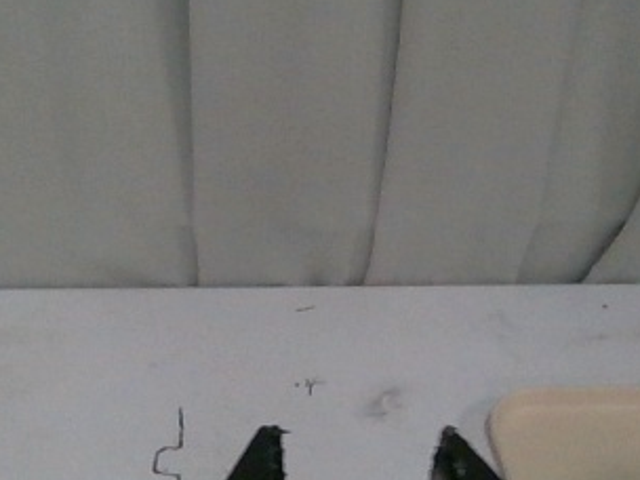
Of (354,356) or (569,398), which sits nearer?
(569,398)

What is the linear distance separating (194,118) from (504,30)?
18.4 centimetres

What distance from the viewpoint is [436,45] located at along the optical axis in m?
0.481

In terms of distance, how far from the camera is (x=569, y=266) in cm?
61.2

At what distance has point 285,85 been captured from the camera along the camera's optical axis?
1.602 feet

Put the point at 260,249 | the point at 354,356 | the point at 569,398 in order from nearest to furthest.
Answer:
the point at 569,398
the point at 354,356
the point at 260,249

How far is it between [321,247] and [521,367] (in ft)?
0.494

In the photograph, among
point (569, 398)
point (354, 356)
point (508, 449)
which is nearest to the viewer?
point (508, 449)

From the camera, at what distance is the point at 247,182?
52.7cm

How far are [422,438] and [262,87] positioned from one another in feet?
0.719

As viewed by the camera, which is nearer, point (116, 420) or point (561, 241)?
point (116, 420)

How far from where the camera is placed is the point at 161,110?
19.58 inches

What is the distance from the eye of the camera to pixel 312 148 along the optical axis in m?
0.516

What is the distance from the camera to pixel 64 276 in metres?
0.575

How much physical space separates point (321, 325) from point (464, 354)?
3.72 inches

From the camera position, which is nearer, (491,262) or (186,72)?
(186,72)

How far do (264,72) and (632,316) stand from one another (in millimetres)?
307

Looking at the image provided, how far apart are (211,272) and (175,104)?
13.2 centimetres

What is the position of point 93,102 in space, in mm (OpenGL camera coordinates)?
(-133, 81, -488)

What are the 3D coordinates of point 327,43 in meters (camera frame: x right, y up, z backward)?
(0.004, 0.111, -0.477)

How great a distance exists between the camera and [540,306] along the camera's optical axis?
0.594m

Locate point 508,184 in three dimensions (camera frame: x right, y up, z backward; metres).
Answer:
(0.120, 0.036, -0.550)

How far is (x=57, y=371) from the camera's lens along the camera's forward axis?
507 millimetres
